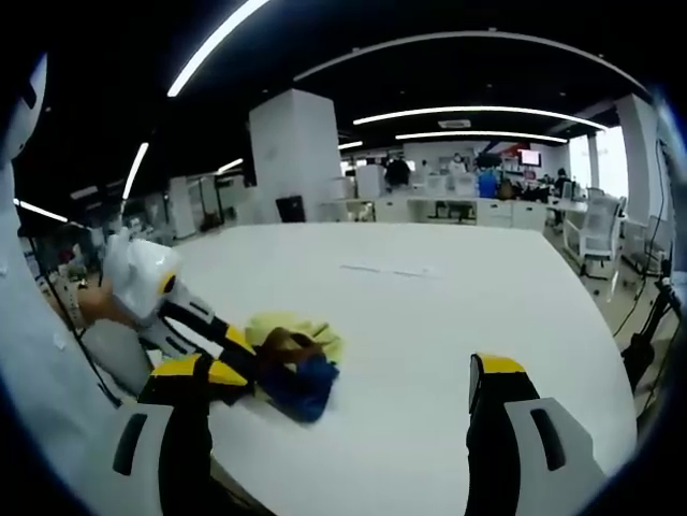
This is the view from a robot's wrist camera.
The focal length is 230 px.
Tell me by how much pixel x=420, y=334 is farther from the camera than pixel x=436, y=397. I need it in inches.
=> ~4.9 inches
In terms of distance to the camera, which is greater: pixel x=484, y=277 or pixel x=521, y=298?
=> Pixel x=484, y=277
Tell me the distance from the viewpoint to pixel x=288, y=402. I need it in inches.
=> ~9.4 inches
